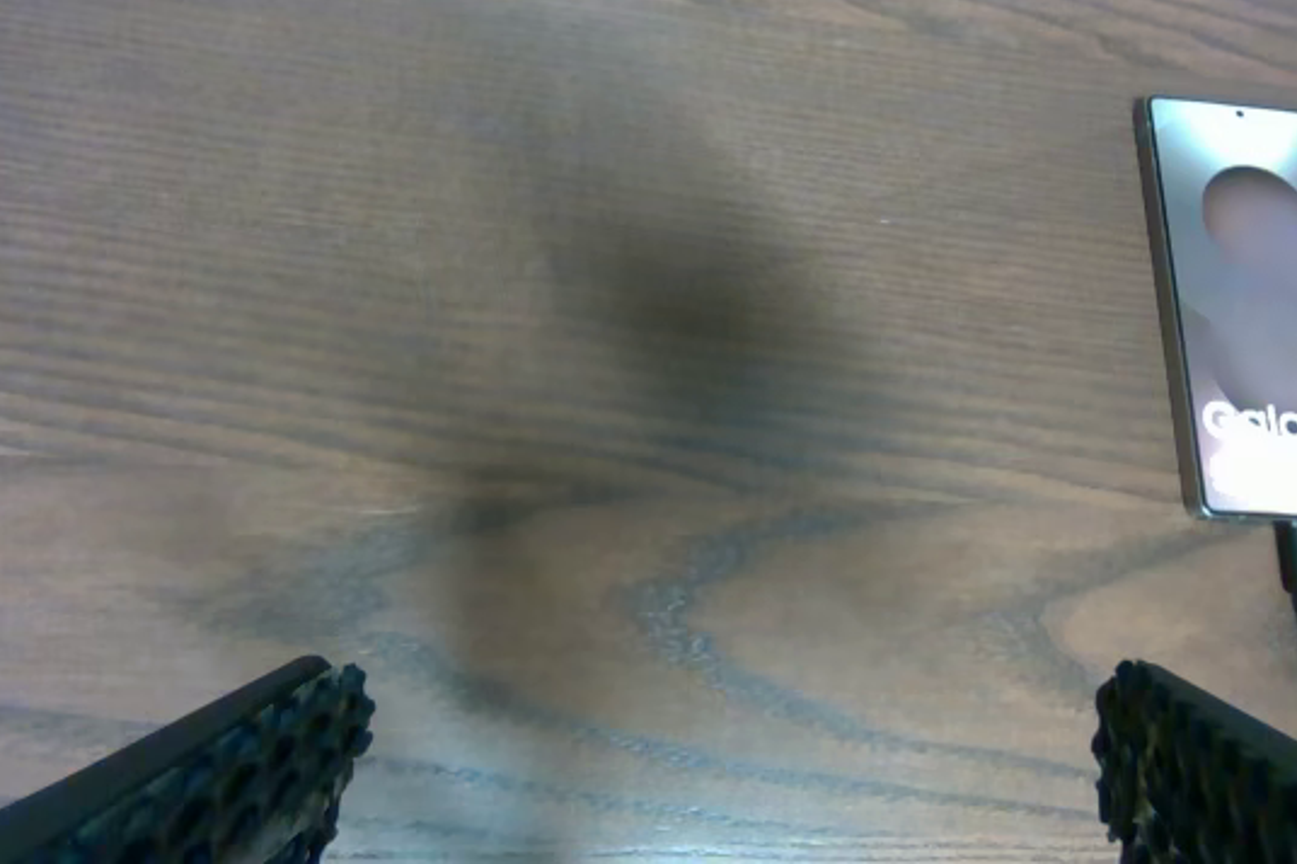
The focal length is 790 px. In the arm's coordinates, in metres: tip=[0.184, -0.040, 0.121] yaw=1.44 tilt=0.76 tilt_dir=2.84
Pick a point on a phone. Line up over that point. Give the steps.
Phone: pixel (1283, 415)
Spot straight below the gripper: (651, 683)
Error right in the image ≈ 0.215 m
Error up in the image ≈ 0.089 m
Image right, in the arm's axes = (cos(yaw), sin(yaw)) = (cos(1.44), sin(1.44)) = (0.130, 0.991)
Image up, in the arm's axes = (-sin(yaw), cos(yaw)) = (-0.991, 0.130)
Move = error right · image right + error up · image up = 0.215 · (0.130, 0.991) + 0.089 · (-0.991, 0.130) = (-0.060, 0.225) m
New position = tip + move = (0.184, -0.040) + (-0.060, 0.225) = (0.124, 0.185) m
Length of the move = √((-0.060)² + 0.225²) = 0.233 m
Lined up already (within 0.02 m)? 0.233 ≥ 0.02, so no
